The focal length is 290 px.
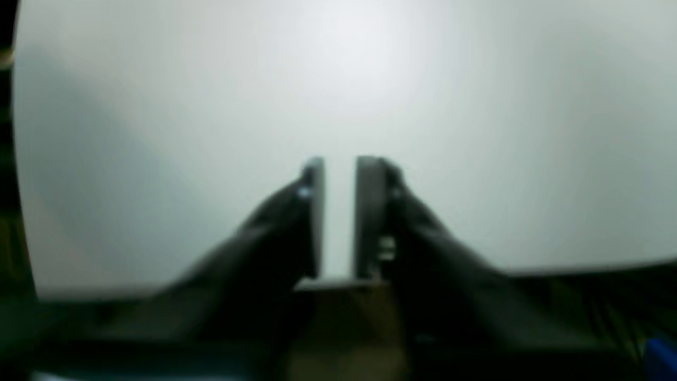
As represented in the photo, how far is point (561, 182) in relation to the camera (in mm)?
168

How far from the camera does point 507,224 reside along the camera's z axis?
0.17m

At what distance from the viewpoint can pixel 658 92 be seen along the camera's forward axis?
0.15 meters

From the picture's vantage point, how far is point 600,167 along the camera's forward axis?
0.16m

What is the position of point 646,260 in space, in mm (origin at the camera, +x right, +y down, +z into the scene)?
(165, 36, 154)

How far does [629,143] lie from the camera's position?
157 mm

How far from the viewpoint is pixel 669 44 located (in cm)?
15.1

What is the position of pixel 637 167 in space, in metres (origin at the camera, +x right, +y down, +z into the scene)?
(0.162, -0.014, 0.156)

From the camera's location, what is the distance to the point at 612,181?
160 mm

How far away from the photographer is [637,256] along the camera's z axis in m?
0.15

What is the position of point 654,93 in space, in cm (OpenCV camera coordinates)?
(17.0, -5.5, 15.4)

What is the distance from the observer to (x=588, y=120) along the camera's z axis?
164mm
